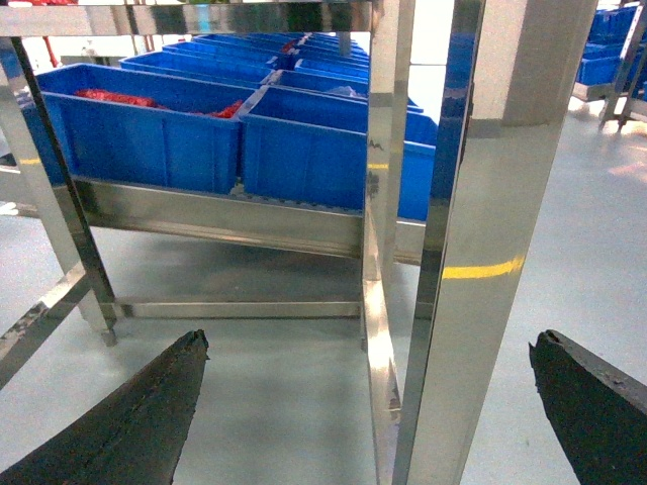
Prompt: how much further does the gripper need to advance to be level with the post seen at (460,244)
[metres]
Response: 0.085 metres

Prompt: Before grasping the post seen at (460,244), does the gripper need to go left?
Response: No

